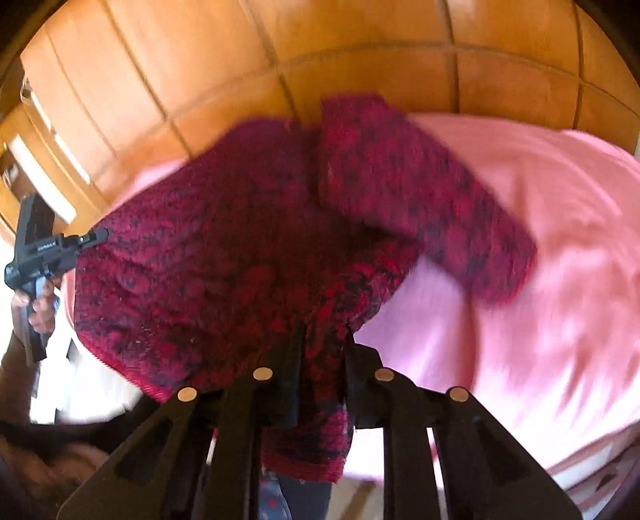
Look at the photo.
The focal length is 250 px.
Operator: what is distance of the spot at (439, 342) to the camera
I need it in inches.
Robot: 6.4 in, roughly.
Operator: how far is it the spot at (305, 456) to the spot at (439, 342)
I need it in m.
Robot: Estimated: 0.127 m.
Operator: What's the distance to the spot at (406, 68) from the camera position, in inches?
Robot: Close to 14.5 in.
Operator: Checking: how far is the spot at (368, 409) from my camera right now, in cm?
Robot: I'd estimate 6.6 cm.
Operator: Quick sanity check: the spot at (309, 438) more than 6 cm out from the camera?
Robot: Yes
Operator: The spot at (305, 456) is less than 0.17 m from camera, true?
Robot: Yes
